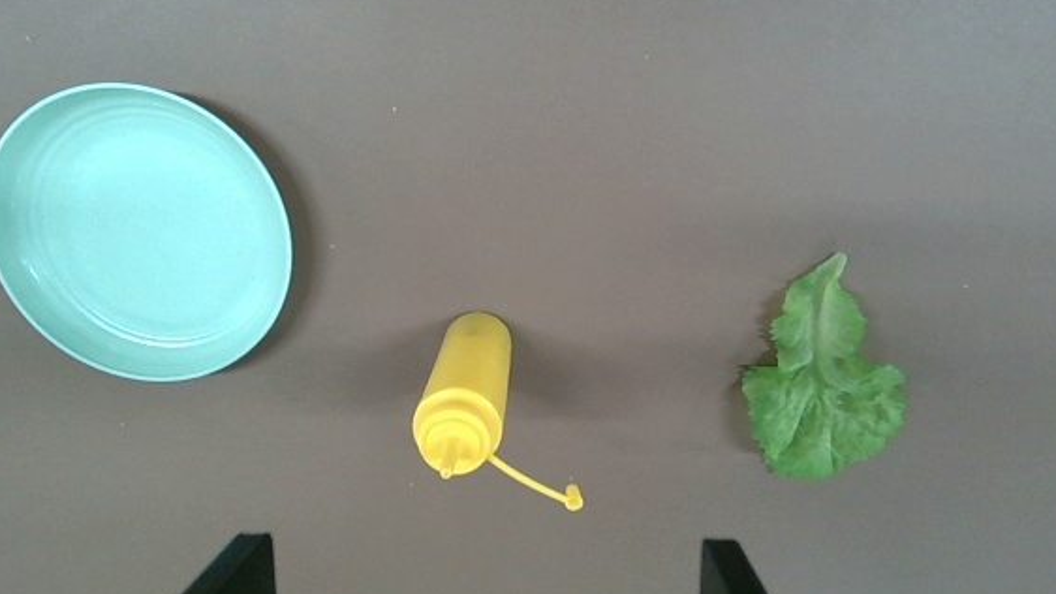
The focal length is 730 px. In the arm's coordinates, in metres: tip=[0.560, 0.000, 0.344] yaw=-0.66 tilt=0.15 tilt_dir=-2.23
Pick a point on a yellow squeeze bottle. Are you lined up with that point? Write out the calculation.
Yellow squeeze bottle: at (459, 414)
Where the gripper would land: (520, 243)
Error right in the picture ≈ -0.030 m
Error up in the picture ≈ -0.059 m
Picture right, in the arm's axes = (cos(yaw), sin(yaw)) = (cos(-0.66), sin(-0.66)) = (0.790, -0.613)
Picture up, in the arm's axes = (-sin(yaw), cos(yaw)) = (0.613, 0.790)
Move = error right * picture right + error up * picture up = -0.030 * (0.790, -0.613) + (-0.059) * (0.613, 0.790) = (-0.060, -0.028) m
Goal = tip + move = (0.560, 0.000) + (-0.060, -0.028) = (0.500, -0.028) m
Length of the move = sqrt((-0.060)^2 + (-0.028)^2) = 0.066 m
Lined up (within 0.02 m)? 0.066 >= 0.02, so no
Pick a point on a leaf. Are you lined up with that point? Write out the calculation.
Leaf: at (827, 408)
Where the gripper would land: (520, 243)
Error right in the picture ≈ 0.220 m
Error up in the picture ≈ -0.124 m
Picture right, in the arm's axes = (cos(yaw), sin(yaw)) = (cos(-0.66), sin(-0.66)) = (0.790, -0.613)
Picture up, in the arm's axes = (-sin(yaw), cos(yaw)) = (0.613, 0.790)
Move = error right * picture right + error up * picture up = 0.220 * (0.790, -0.613) + (-0.124) * (0.613, 0.790) = (0.098, -0.233) m
Goal = tip + move = (0.560, 0.000) + (0.098, -0.233) = (0.658, -0.233) m
Length of the move = sqrt(0.098^2 + (-0.233)^2) = 0.253 m
Lined up (within 0.02 m)? 0.253 >= 0.02, so no
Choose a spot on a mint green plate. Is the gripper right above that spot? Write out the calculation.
Mint green plate: at (138, 232)
Where the gripper would land: (520, 243)
Error right in the picture ≈ -0.257 m
Error up in the picture ≈ 0.013 m
Picture right, in the arm's axes = (cos(yaw), sin(yaw)) = (cos(-0.66), sin(-0.66)) = (0.790, -0.613)
Picture up, in the arm's axes = (-sin(yaw), cos(yaw)) = (0.613, 0.790)
Move = error right * picture right + error up * picture up = -0.257 * (0.790, -0.613) + 0.013 * (0.613, 0.790) = (-0.195, 0.168) m
Goal = tip + move = (0.560, 0.000) + (-0.195, 0.168) = (0.365, 0.168) m
Length of the move = sqrt((-0.195)^2 + 0.168^2) = 0.257 m
Lined up (within 0.02 m)? 0.257 >= 0.02, so no
